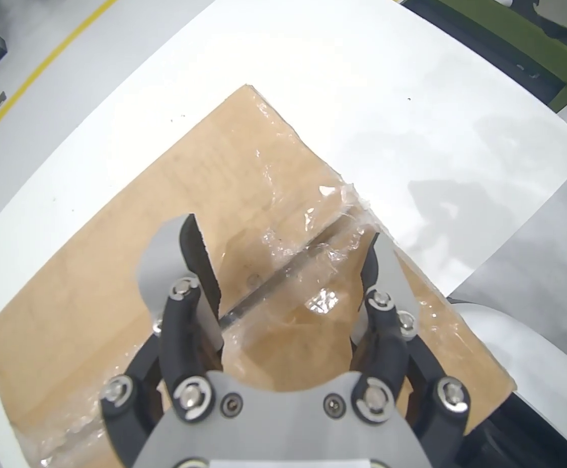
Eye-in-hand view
When the spot at (x=156, y=213) and the spot at (x=142, y=432) are compared by camera distance, the farther is the spot at (x=156, y=213).
Of the spot at (x=38, y=254) and the spot at (x=148, y=48), the shallower in depth is the spot at (x=38, y=254).
Between the spot at (x=402, y=298) and the spot at (x=186, y=201), the lens is nearest to the spot at (x=402, y=298).
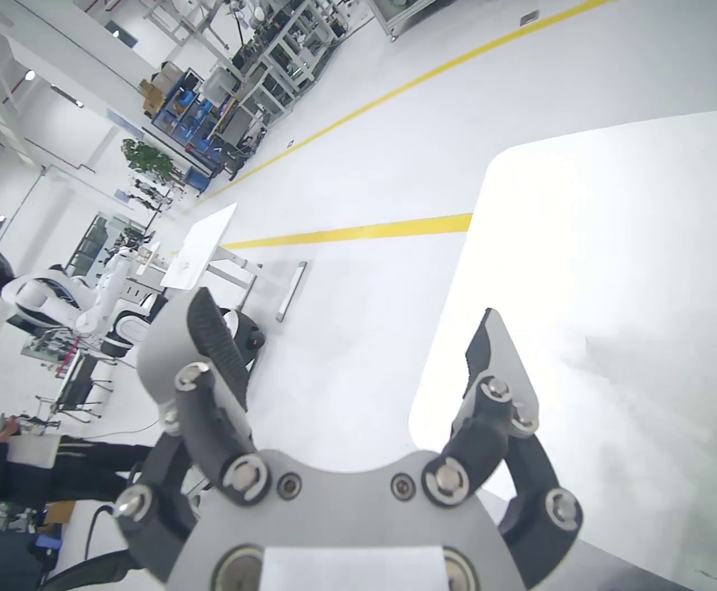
When the spot at (x=416, y=104) and the spot at (x=149, y=135) are compared by camera distance, the farther is the spot at (x=149, y=135).
Of the spot at (x=557, y=79) and the spot at (x=302, y=122), the shallower in depth is the spot at (x=557, y=79).
Between the spot at (x=113, y=71) and the spot at (x=274, y=337), the lens is nearest to the spot at (x=274, y=337).
